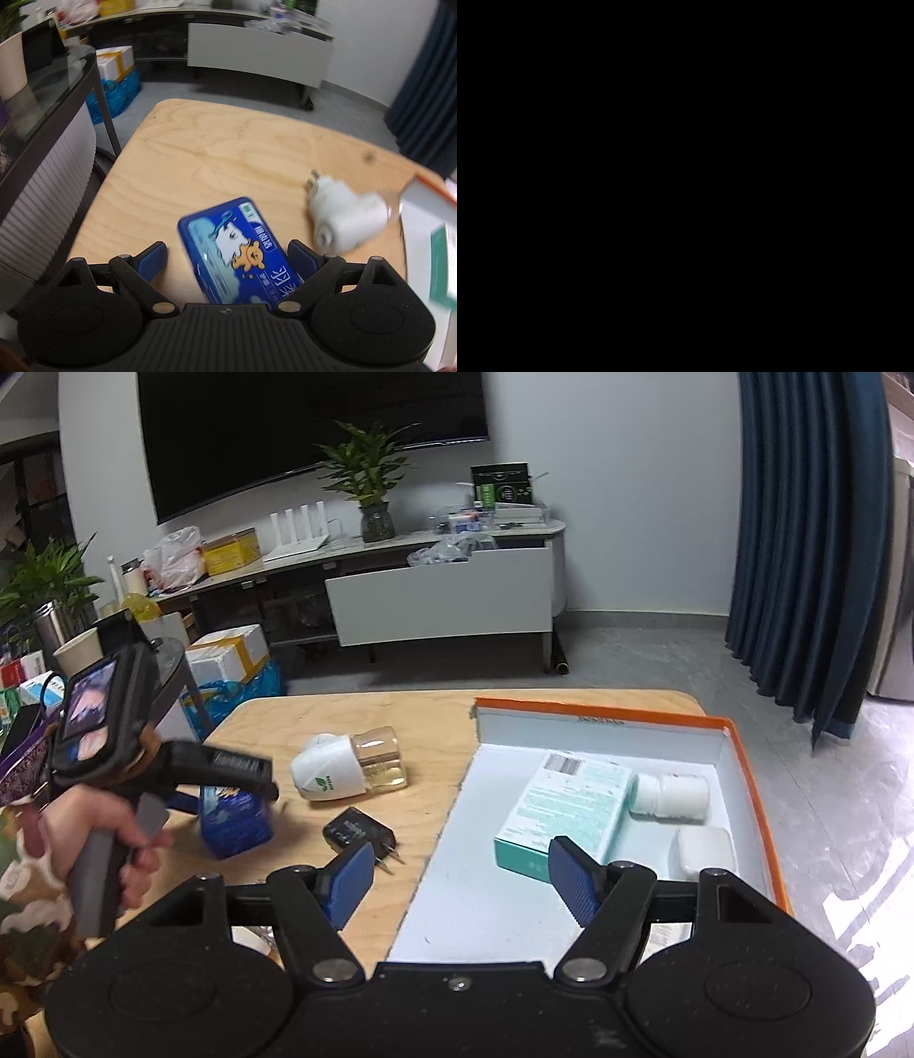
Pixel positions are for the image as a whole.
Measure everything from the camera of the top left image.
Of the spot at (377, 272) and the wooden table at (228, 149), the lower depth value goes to the spot at (377, 272).
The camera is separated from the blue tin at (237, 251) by 132 mm.
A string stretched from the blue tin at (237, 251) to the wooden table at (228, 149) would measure 133 mm.
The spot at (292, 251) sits 130 mm from the camera.
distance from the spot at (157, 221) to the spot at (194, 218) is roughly 49 mm
